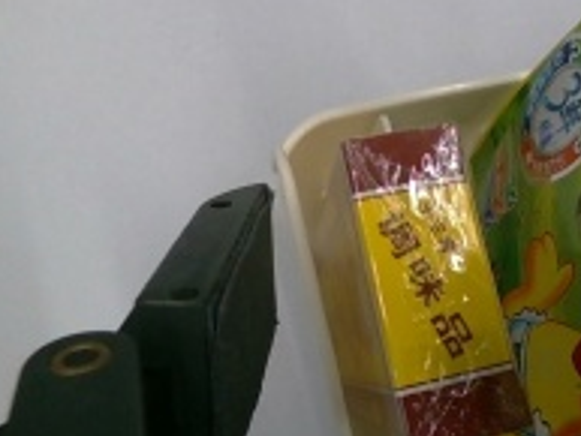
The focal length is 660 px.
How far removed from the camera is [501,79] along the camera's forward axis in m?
0.208

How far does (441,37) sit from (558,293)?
6.02 inches

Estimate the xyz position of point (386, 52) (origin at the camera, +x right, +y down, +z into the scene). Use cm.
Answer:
(4.0, -6.9, 26.6)

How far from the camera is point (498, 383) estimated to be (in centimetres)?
11.8

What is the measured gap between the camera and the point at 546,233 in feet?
0.526

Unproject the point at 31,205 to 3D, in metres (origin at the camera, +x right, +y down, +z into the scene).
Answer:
(-0.090, -0.005, 0.243)

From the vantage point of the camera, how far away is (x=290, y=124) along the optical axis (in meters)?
0.256

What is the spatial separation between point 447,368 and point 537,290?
0.052m

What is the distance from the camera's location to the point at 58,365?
0.068 m

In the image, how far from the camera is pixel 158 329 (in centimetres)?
7.3

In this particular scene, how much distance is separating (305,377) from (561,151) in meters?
0.123

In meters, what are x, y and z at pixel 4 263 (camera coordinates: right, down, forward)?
(-0.096, 0.015, 0.239)

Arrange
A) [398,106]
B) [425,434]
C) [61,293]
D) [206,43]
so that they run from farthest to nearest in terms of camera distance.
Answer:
[206,43] > [61,293] > [398,106] > [425,434]

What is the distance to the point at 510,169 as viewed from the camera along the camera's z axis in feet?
0.631

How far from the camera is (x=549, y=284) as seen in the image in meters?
0.153

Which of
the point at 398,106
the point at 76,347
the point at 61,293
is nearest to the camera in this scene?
the point at 76,347

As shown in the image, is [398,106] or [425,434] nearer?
[425,434]

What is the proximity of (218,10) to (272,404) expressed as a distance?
0.501 feet

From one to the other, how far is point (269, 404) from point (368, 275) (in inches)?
5.04

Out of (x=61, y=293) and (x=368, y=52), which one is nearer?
(x=61, y=293)

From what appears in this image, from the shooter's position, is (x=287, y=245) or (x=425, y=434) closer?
(x=425, y=434)

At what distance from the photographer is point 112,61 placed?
0.256 m

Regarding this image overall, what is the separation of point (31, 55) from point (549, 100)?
7.38 inches
